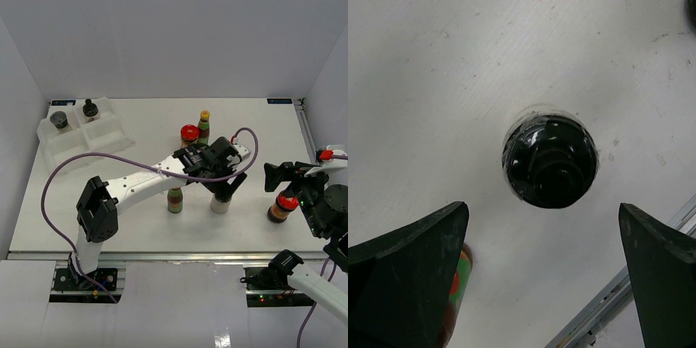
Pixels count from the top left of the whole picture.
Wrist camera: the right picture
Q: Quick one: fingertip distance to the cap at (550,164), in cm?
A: About 2.7cm.
